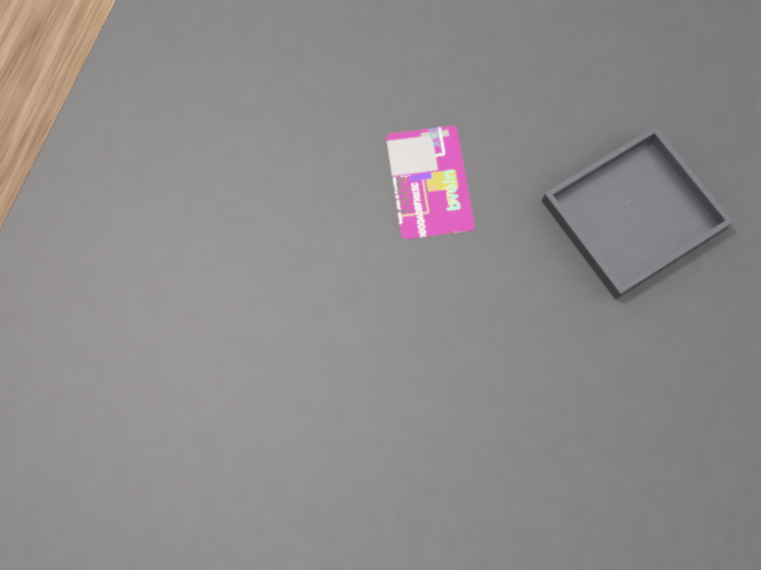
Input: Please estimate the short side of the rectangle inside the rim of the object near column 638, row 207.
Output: 0.083 m.
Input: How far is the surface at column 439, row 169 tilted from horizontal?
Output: 0°.
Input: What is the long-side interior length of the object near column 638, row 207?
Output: 0.093 m.
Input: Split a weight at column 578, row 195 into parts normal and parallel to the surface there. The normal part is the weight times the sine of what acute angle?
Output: 90°.
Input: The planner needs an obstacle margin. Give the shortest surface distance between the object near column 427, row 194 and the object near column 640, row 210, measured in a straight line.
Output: 0.052 m.
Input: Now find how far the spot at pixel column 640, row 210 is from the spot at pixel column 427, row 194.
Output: 0.156 m.
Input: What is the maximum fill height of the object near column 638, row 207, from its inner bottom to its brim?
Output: 0.011 m.
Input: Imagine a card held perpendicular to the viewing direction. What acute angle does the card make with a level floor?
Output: 18°.
